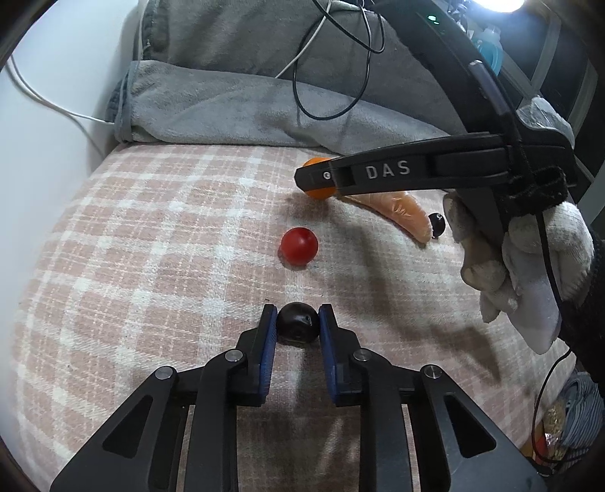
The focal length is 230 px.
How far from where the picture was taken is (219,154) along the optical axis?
217 millimetres

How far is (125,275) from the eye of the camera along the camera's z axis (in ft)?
0.396

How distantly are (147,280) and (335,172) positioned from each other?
5.02 inches

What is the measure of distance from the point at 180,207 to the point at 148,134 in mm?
127

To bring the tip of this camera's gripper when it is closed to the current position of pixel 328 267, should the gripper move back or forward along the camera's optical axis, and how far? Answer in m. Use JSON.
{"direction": "forward", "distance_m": 0.035}

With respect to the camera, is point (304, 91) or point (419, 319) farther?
point (304, 91)

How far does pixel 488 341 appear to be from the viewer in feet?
0.503

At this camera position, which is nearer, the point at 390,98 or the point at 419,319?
the point at 419,319

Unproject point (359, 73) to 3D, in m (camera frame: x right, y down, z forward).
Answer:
(0.078, -0.225, 0.224)

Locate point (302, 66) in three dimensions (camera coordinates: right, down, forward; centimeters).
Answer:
(0.6, -22.6, 21.8)

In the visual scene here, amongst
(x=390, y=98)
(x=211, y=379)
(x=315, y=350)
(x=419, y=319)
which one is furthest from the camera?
(x=390, y=98)

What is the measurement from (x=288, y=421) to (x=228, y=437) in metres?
0.065

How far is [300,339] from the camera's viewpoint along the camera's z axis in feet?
0.380

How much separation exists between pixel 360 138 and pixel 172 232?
0.229m

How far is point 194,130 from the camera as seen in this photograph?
0.210m

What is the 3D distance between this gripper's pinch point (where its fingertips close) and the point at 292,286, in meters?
0.022

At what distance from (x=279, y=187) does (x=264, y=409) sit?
17.3 cm

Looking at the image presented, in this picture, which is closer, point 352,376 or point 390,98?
point 352,376

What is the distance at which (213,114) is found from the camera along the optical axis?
21.2 centimetres

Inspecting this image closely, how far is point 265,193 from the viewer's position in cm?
19.6

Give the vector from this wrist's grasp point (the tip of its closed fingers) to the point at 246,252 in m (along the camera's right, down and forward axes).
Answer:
(-0.035, -0.034, 0.025)

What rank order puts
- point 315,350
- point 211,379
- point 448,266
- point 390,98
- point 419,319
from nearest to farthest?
point 211,379, point 315,350, point 419,319, point 448,266, point 390,98

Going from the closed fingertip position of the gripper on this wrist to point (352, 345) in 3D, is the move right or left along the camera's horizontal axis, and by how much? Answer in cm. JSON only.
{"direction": "right", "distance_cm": 2.3}

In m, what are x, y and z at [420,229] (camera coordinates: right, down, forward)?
(0.119, -0.021, 0.203)

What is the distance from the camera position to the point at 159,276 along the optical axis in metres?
0.128

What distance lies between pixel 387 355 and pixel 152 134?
299 mm

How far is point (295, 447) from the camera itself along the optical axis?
0.088 meters
